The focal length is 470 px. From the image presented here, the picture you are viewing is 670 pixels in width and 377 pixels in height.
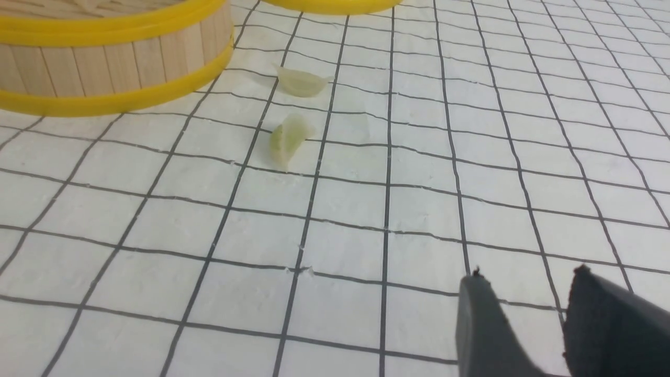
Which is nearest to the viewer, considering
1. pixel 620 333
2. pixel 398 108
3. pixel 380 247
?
pixel 620 333

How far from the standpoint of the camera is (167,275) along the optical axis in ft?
0.801

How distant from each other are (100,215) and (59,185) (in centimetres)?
3.9

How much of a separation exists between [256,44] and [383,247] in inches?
10.06

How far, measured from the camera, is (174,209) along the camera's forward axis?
27.8cm

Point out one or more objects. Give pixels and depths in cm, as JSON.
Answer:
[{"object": "steamer wall", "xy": [110, 63], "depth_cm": 31.5}]

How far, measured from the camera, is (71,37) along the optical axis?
29.7 centimetres

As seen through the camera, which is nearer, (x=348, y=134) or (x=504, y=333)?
(x=504, y=333)

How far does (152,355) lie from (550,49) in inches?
17.25

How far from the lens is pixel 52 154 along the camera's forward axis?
0.994 ft

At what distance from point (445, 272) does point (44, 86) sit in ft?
0.929

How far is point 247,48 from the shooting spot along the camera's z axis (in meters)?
0.424

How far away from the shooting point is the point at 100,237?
0.845 ft

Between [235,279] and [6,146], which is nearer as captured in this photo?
[235,279]

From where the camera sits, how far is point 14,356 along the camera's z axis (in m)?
0.207

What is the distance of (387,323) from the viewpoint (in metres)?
0.233

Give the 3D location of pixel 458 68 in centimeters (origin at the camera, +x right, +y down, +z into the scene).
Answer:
(10.2, -11.5, 42.6)

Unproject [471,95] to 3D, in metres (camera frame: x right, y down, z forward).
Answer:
(0.105, -0.085, 0.395)
